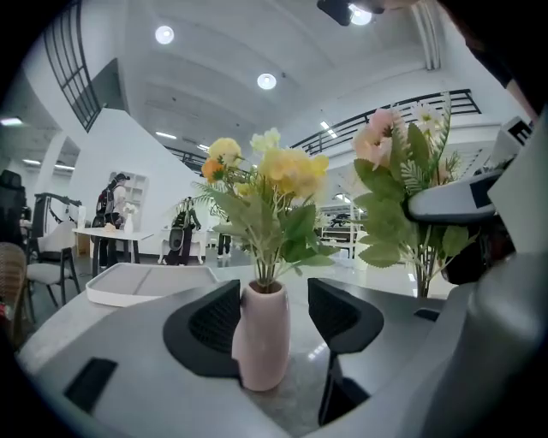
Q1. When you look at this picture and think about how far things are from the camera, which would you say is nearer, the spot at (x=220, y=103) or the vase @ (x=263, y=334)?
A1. The vase @ (x=263, y=334)

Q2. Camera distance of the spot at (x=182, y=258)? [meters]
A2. 2.366 m

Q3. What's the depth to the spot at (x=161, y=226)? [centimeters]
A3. 229.7 cm

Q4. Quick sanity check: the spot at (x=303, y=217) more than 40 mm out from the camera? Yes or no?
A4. Yes

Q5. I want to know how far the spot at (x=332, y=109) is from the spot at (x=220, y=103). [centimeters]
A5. 383.0 cm

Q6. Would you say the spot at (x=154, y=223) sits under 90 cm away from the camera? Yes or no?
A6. No

